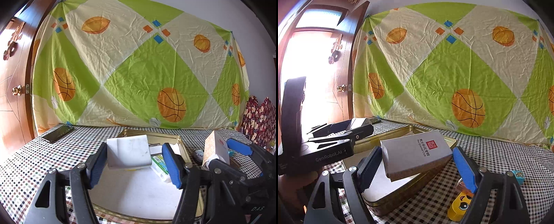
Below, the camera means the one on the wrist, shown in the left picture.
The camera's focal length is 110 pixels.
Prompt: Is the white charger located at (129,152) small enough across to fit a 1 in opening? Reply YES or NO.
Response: NO.

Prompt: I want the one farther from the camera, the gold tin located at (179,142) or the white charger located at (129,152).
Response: The gold tin is the farther one.

